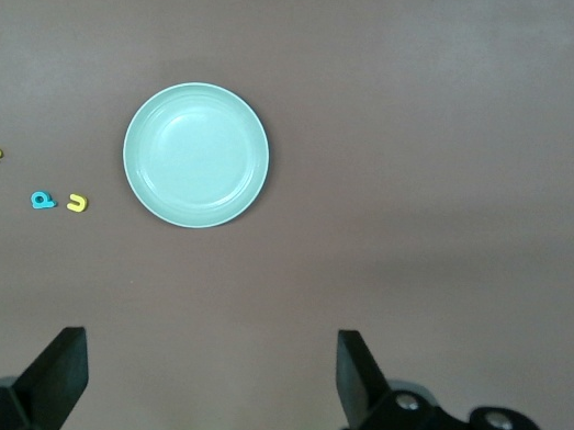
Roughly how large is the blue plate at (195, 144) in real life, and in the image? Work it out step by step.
Physical span ≈ 19.7 cm
Opposite edges: (145, 103), (247, 206)
Apparent span = √((247 - 145)² + (206 - 103)²) = 145 px
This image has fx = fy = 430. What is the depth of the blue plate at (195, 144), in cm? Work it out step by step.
Distance = focal length · physical span / apparent span = 430 · 19.7 / 145 = 58.4 cm
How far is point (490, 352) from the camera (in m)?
0.643
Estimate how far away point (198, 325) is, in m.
0.644
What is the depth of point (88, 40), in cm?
58.2
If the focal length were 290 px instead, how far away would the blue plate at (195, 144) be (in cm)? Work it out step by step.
Distance = focal length · physical span / apparent span = 290 · 19.7 / 145 = 39.4 cm
